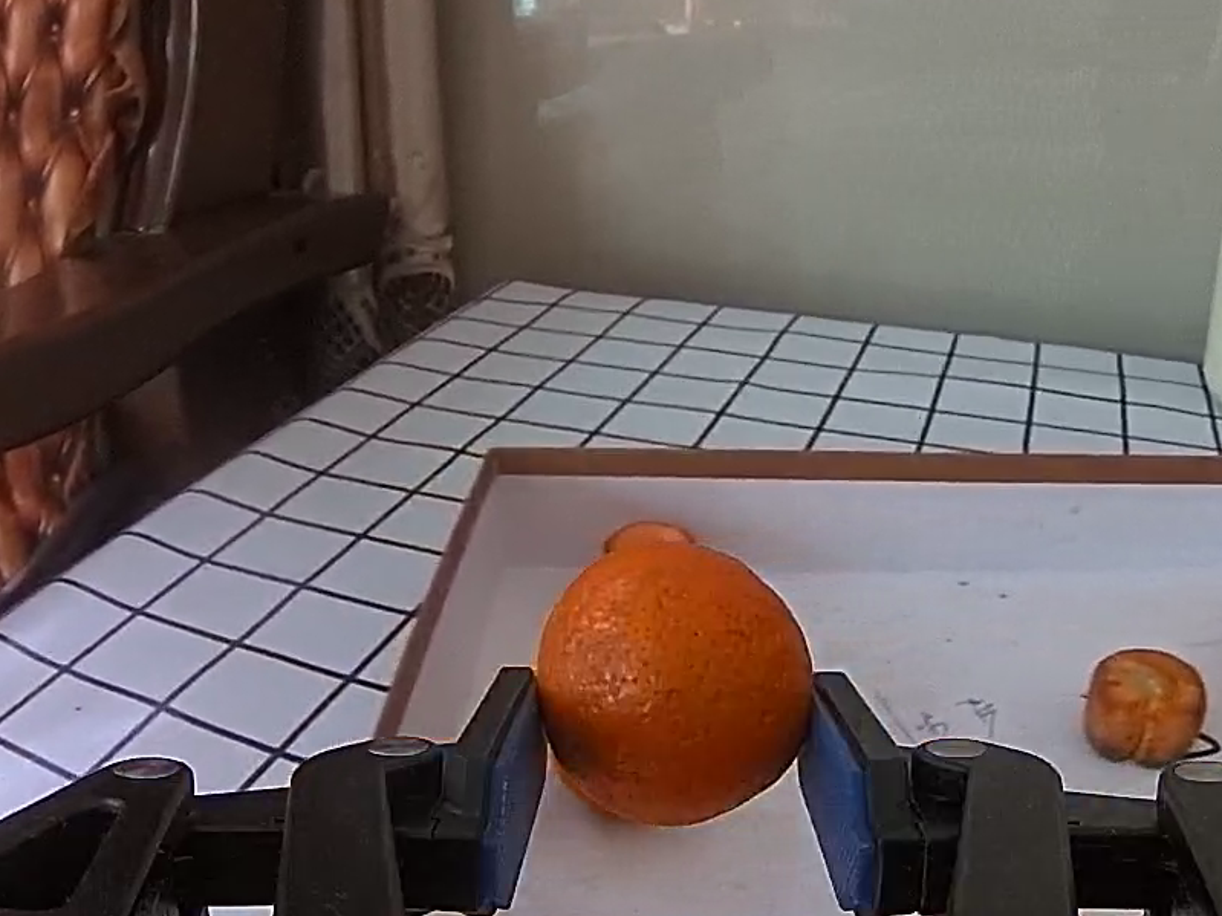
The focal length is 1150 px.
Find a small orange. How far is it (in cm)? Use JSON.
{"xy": [672, 667], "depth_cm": 13.7}
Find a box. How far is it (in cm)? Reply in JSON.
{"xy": [968, 592], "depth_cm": 39.2}
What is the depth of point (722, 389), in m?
0.579
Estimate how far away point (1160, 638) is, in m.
0.362
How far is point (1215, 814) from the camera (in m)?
0.085
